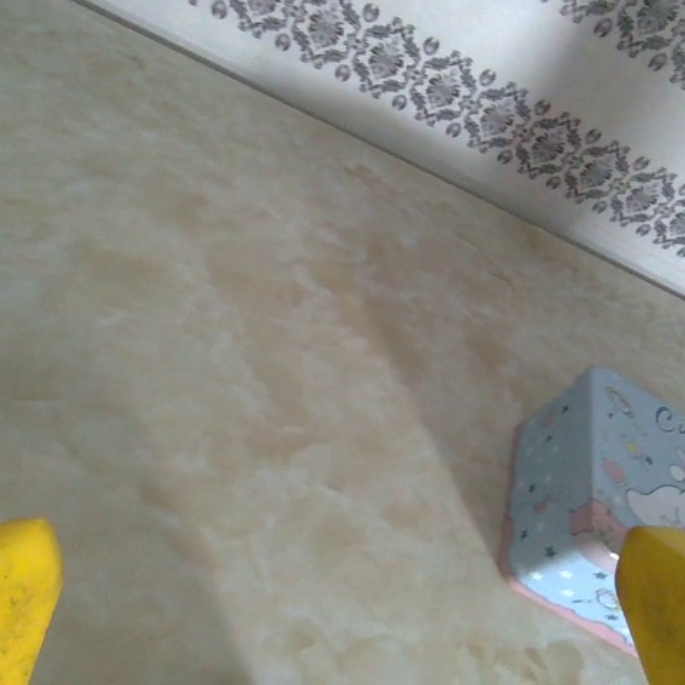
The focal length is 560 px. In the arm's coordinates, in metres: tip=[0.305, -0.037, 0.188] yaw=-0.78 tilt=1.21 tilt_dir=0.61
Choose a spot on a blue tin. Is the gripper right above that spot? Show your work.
Blue tin: at (630, 485)
Where the gripper would land: below the picture
Gap right in the picture ≈ 0.216 m
Gap up in the picture ≈ 0.103 m
Picture right, in the arm's axes = (cos(yaw), sin(yaw)) = (cos(-0.78), sin(-0.78)) = (0.711, -0.703)
Picture up, in the arm's axes = (-sin(yaw), cos(yaw)) = (0.703, 0.711)
Move = gap right × picture right + gap up × picture up = 0.216 × (0.711, -0.703) + 0.103 × (0.703, 0.711) = (0.226, -0.079) m
Target = tip + move = (0.305, -0.037) + (0.226, -0.079) = (0.531, -0.116) m
Length of the move = √(0.226² + (-0.079)²) = 0.239 m
Lined up (within 0.02 m)? 0.239 ≥ 0.02, so no
